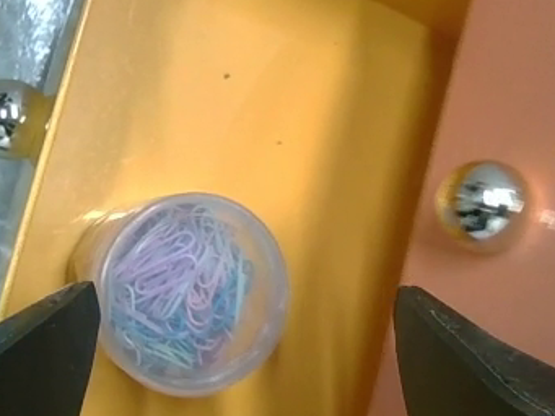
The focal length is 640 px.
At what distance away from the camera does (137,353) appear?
0.181 meters

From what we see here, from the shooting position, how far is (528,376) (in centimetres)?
9.1

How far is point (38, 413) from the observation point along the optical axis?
0.366 ft

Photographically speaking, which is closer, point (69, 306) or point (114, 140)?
point (69, 306)

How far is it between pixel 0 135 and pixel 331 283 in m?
0.142

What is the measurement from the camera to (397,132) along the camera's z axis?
0.277 meters

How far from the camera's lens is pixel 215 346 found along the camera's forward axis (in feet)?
0.615

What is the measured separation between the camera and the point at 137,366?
7.13 inches

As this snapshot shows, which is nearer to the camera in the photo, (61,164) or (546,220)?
(546,220)

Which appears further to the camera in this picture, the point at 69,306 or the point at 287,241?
the point at 287,241

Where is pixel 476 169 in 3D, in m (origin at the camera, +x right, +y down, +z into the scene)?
(0.048, -0.009, 0.157)

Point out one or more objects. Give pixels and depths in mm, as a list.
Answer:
- drawer [253,93]: 252 mm

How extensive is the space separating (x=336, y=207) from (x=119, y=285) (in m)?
0.112

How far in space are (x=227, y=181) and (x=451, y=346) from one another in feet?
0.504

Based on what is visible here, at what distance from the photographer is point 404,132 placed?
10.96 inches

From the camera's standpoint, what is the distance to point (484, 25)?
0.637 feet

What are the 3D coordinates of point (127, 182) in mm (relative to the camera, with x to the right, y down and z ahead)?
(-54, -9, 229)

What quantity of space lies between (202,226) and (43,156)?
0.055 meters
